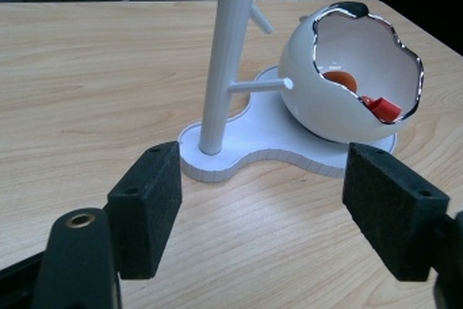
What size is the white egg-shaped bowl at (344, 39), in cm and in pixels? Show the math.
True span: about 12.4 cm
Edge pixels: (298, 26), (400, 128)
Span in pixels = sqrt((400 - 298)^2 + (128 - 26)^2) = 144 px
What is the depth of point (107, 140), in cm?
26.0
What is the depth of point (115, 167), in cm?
24.3
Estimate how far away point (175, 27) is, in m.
0.403
